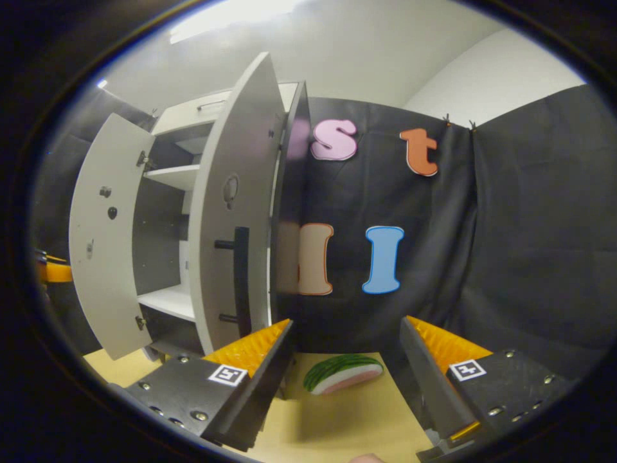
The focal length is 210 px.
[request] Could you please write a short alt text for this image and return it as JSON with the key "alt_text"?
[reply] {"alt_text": "Fisheye view past two gripper jaws of an open cabinet beside a black cloth backdrop with colourful letter shapes."}
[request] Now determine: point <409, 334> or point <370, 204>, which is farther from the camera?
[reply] My answer is point <370, 204>.
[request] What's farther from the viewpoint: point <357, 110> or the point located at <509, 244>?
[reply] It would be point <357, 110>.
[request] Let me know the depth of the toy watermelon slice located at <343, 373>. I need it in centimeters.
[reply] About 55.8 cm from the camera.
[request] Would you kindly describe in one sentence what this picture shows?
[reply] A wide-angle view from a gripper shows a pale cabinet with its doors open, black fabric hung with coloured letter cutouts, and a green, white and pink object resting on a light wooden surface.
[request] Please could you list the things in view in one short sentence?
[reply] In view are two gripper jaws, an open cabinet, black fabric, four letter-shaped cutouts, a light wooden surface and a green and pink slice-shaped object.
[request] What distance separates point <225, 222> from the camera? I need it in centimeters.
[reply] The camera is 24.5 cm from point <225, 222>.
